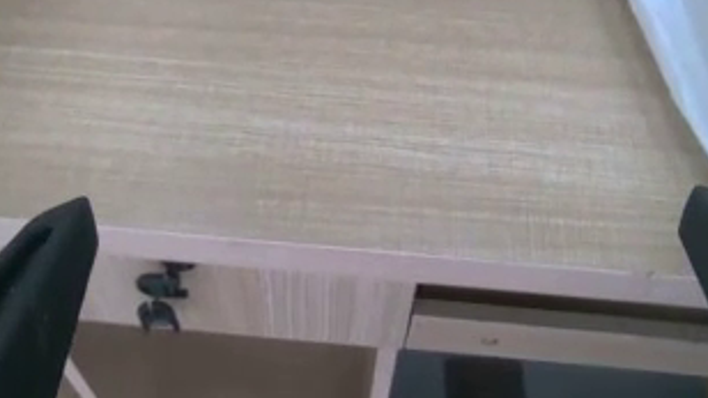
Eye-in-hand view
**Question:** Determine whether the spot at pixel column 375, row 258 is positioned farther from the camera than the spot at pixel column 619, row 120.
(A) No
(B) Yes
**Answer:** A

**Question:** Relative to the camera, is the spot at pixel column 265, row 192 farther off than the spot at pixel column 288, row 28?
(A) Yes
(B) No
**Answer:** B

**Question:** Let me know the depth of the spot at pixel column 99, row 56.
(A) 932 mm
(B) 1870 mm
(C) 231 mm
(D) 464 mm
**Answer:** D

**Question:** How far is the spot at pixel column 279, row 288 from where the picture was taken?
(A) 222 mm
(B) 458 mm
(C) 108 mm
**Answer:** B

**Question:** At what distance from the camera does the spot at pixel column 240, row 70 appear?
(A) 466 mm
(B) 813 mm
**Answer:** A

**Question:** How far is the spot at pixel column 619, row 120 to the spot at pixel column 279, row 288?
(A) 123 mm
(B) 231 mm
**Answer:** B

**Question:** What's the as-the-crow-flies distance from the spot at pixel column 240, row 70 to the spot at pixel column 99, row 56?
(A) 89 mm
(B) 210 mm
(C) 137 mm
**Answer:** A

